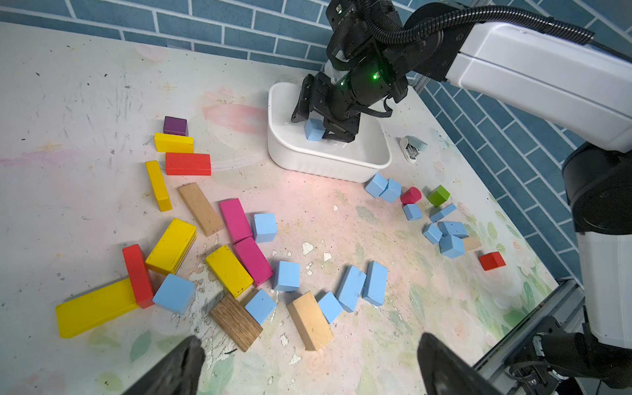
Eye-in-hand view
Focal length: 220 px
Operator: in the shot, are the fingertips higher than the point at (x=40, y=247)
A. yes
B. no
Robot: B
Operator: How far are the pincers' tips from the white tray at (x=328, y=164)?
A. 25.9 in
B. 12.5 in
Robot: B
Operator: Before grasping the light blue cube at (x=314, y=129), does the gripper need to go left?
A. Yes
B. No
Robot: B
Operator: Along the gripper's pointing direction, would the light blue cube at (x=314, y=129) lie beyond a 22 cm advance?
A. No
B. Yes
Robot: B
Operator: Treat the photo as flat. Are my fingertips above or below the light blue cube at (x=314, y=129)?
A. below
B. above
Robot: A
